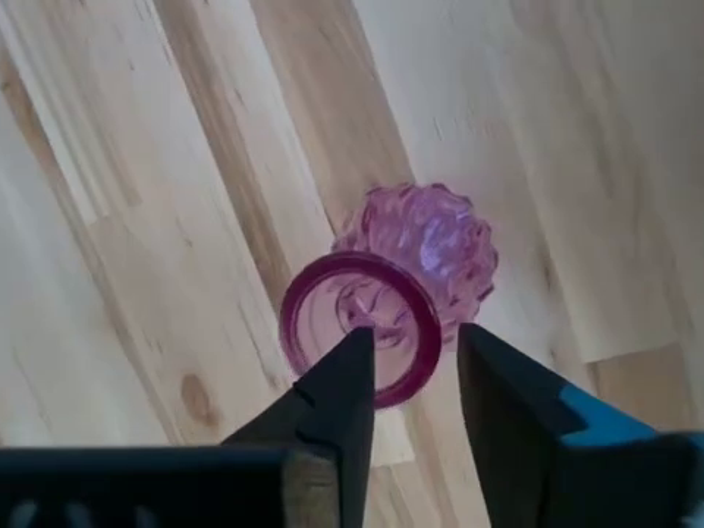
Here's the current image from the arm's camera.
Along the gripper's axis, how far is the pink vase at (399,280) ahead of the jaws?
0.9 centimetres
